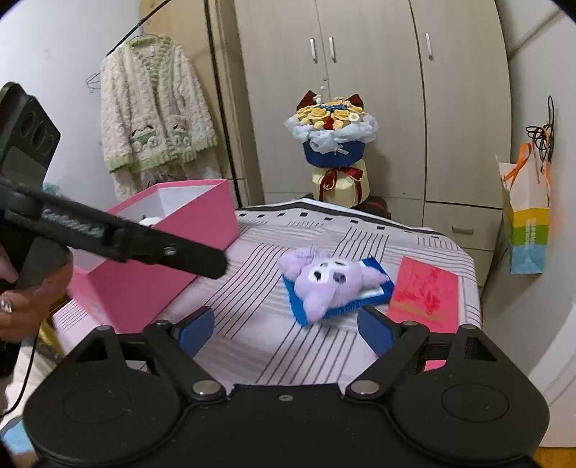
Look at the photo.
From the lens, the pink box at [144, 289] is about 0.30 m away.
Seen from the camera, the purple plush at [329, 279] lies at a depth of 0.27 m.
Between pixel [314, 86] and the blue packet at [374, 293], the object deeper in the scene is pixel [314, 86].
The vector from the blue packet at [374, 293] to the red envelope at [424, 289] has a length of 0.07 m.
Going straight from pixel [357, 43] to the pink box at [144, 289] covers 0.99 m.
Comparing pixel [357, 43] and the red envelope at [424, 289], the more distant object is pixel [357, 43].
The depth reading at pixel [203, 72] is 1.10 m.
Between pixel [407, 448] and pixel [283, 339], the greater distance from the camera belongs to pixel [283, 339].
